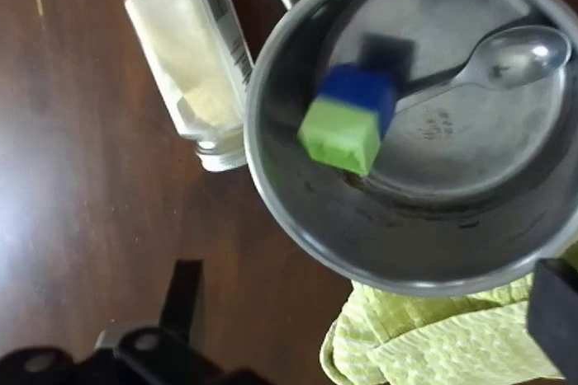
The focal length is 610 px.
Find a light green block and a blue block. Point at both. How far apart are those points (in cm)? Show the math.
Light green block: at (341, 134), depth ≈ 28.5 cm
Blue block: at (359, 91), depth ≈ 29.0 cm
Gap across the image ≈ 2.3 cm
Depth gap = 29.0 - 28.5 = 0.5 cm
Straight-line distance = √(gap across the image² + depth gap²) = √(2.3² + 0.5²) = 2.4 cm
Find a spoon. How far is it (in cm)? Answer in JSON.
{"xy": [515, 58], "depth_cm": 25.8}
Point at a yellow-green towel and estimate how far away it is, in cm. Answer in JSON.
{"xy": [465, 347], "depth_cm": 37.3}
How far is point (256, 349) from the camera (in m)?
0.50
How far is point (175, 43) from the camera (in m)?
0.31
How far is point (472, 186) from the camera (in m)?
0.31
